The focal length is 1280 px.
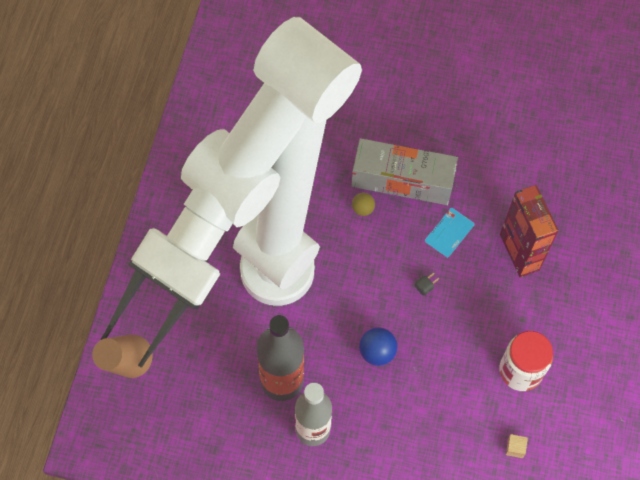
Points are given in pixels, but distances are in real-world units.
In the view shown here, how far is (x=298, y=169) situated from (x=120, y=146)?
4.762 feet

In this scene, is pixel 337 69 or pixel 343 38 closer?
pixel 337 69

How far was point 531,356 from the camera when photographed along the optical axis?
2142 mm

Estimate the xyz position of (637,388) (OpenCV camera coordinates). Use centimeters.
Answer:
(55.6, 26.0, 224.1)

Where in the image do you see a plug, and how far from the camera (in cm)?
[425, 284], 228.5 cm

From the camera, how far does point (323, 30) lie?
8.244 ft

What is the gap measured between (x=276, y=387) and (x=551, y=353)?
46.5cm

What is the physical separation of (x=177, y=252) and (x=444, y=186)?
600mm

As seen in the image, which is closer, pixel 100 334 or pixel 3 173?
pixel 100 334

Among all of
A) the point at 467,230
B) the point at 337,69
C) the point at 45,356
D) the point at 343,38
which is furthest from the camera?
the point at 45,356

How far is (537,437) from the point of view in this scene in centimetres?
220.5

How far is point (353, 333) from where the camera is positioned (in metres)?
2.273

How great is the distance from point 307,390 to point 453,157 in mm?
575

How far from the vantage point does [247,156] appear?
1837 mm

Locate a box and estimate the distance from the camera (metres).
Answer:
(404, 171), 2.318 metres

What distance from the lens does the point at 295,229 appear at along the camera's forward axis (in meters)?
2.089

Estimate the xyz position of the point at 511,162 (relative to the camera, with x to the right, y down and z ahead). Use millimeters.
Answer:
(360, -146, 2407)

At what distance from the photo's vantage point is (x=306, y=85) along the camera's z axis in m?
1.715

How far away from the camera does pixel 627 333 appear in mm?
2280
